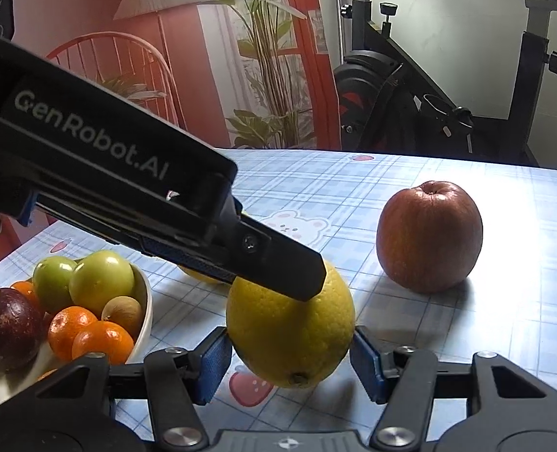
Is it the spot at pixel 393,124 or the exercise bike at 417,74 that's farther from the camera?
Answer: the spot at pixel 393,124
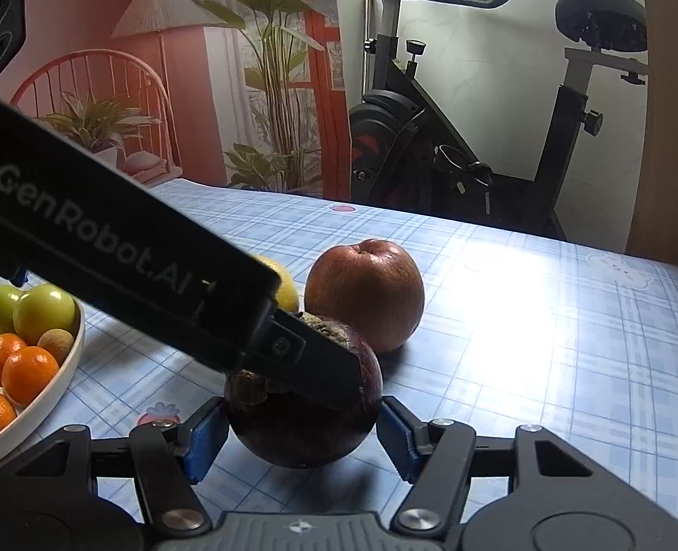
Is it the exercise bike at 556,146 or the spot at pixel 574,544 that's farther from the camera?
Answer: the exercise bike at 556,146
